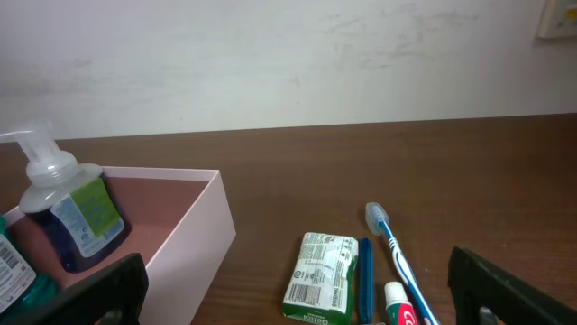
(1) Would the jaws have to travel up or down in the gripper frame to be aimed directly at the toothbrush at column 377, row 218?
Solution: Down
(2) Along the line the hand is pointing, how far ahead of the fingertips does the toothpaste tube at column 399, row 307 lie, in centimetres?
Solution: About 9.0 centimetres
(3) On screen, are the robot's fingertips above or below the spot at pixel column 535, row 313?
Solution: Above
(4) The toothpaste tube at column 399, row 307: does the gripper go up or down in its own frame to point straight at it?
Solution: Down
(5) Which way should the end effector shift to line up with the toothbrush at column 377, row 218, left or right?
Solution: Right
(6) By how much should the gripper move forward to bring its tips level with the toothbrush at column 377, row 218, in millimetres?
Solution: About 199 millimetres
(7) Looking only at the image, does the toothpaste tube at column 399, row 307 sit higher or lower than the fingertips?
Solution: Lower
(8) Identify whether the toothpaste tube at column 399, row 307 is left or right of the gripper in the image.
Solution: Right
